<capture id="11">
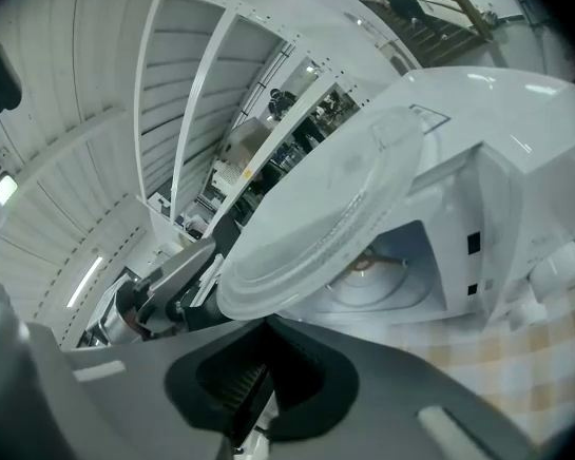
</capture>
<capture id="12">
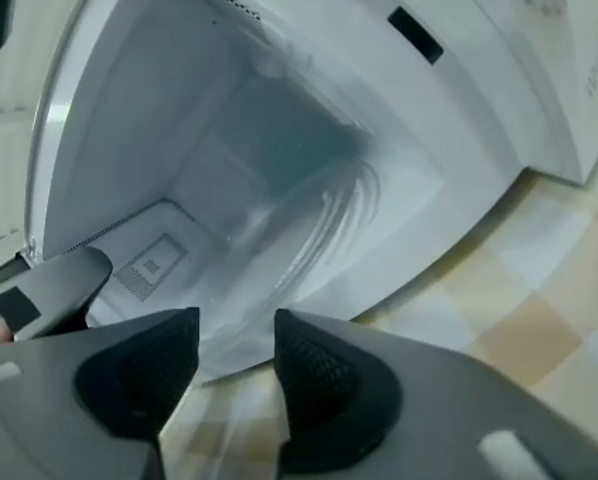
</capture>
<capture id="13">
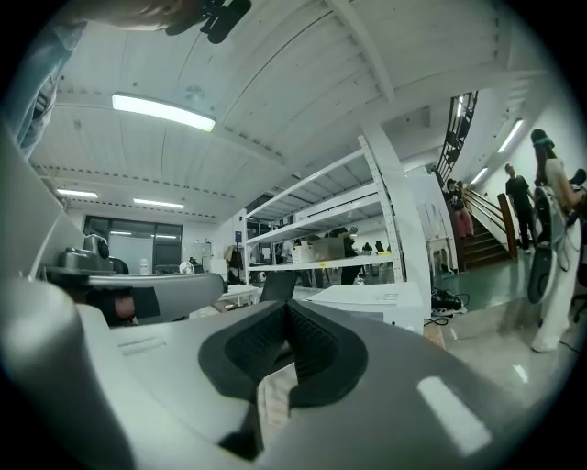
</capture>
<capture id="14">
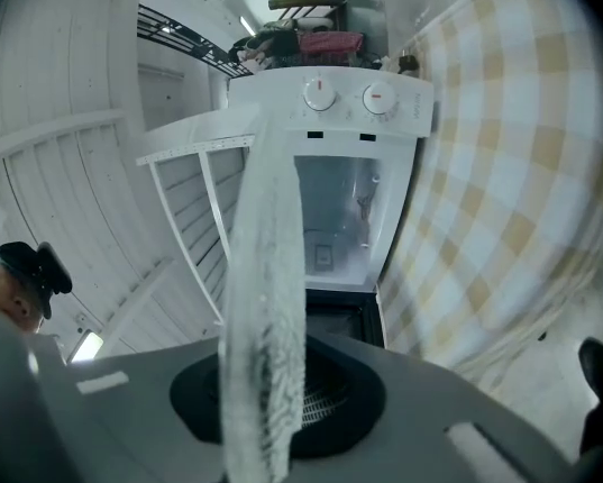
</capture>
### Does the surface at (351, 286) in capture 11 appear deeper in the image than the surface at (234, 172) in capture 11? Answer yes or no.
no

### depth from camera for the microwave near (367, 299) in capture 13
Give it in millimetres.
419

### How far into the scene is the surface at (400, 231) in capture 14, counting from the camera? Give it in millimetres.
319

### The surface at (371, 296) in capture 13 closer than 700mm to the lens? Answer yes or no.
yes

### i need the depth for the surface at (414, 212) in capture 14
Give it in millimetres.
269

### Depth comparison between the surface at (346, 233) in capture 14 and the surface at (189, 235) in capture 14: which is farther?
surface at (189, 235) in capture 14

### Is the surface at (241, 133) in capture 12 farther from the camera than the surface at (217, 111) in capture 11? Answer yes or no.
no

